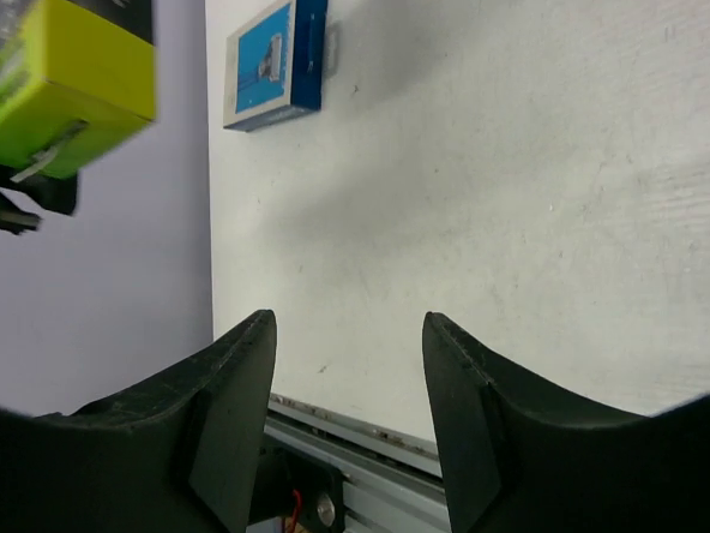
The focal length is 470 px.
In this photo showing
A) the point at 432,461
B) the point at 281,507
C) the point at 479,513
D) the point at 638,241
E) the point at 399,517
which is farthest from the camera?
the point at 281,507

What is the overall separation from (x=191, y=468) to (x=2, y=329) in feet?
2.26

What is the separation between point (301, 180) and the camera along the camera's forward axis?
0.49 m

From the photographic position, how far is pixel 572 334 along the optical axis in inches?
9.89

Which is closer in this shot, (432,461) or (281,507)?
(432,461)

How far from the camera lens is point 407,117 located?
359 millimetres

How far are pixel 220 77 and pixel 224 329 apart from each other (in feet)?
1.24

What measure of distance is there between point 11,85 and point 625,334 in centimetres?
31.5

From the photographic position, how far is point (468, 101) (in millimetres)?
308

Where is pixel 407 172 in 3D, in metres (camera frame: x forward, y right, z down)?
(0.360, 0.040, -0.072)

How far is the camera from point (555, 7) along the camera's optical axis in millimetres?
256

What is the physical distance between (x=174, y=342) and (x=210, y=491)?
2.294ft

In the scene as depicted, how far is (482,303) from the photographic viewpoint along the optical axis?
30.0 cm

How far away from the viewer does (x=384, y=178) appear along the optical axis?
1.253 ft

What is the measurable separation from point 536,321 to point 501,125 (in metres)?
0.12

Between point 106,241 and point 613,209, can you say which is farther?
point 106,241

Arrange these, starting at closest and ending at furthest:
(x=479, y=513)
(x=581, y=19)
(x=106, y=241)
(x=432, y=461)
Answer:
1. (x=479, y=513)
2. (x=581, y=19)
3. (x=432, y=461)
4. (x=106, y=241)

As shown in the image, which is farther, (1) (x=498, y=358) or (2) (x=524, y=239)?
(2) (x=524, y=239)

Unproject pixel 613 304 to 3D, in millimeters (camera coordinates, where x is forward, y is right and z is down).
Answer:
(233, 128, 19)

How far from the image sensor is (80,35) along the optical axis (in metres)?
0.21

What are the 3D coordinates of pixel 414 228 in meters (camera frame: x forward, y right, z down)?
(0.353, 0.044, -0.028)

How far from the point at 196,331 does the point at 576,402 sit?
0.74 metres

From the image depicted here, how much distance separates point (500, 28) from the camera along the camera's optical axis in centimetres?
28.7
